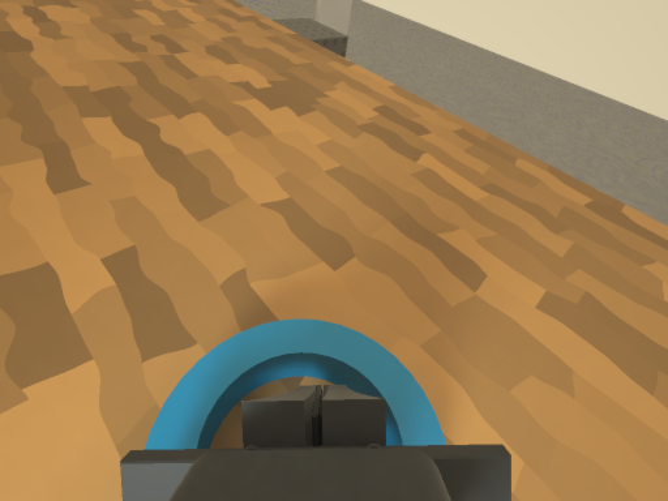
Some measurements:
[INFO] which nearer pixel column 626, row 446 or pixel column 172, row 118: Pixel column 626, row 446
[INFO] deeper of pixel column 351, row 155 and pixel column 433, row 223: Pixel column 351, row 155
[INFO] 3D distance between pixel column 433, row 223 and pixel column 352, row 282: 3.7 inches
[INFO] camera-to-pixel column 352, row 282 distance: 8.6 inches
